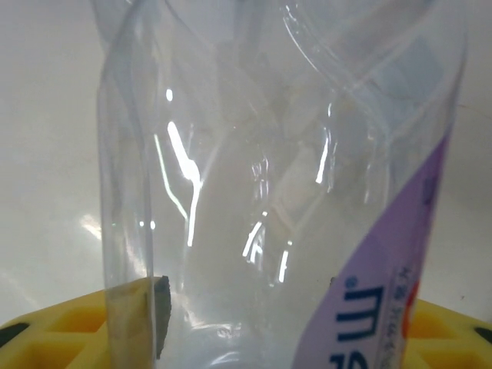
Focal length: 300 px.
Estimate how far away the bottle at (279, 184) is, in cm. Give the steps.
Real size ≈ 19.6 cm
Edge pixels: (101, 184), (437, 184)
Size in pixels = 437 - 101 = 336 px
Depth = focal length × real size / size in pixels = 300 × 19.6 / 336 = 17.5 cm
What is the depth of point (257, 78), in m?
0.169
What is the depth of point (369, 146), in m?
0.159
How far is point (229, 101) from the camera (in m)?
0.174
